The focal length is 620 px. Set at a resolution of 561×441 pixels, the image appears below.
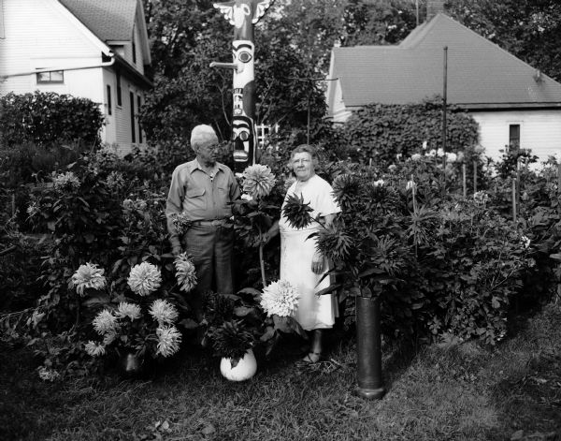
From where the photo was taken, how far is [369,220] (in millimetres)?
4871

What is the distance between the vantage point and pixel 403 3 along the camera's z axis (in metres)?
38.4

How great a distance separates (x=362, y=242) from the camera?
166 inches

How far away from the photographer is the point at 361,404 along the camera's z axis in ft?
13.5

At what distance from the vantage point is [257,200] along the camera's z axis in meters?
4.62

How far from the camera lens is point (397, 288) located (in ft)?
15.9

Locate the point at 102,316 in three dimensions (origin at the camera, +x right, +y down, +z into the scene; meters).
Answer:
(-1.19, 0.65, 4.18)

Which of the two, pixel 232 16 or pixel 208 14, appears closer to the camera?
pixel 232 16

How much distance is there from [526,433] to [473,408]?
0.40 metres

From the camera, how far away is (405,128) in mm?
21906

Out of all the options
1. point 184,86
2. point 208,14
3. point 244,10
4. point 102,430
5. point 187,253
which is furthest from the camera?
point 208,14

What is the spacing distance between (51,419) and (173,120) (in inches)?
448

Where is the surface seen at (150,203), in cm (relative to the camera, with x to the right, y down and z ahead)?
(-110, -14, 528)

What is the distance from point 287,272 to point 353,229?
61cm

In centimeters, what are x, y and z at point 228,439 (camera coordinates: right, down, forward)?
(-31, 131, 373)

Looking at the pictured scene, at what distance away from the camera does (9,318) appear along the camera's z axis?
5066 millimetres

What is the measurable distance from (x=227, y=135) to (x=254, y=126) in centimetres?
1010

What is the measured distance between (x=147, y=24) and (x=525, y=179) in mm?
30727

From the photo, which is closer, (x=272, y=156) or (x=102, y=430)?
(x=102, y=430)

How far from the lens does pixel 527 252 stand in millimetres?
5328

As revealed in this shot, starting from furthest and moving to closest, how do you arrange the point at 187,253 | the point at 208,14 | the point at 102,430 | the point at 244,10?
the point at 208,14 > the point at 244,10 > the point at 187,253 > the point at 102,430

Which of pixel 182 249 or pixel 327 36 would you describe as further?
pixel 327 36

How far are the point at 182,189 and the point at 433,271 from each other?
207 cm
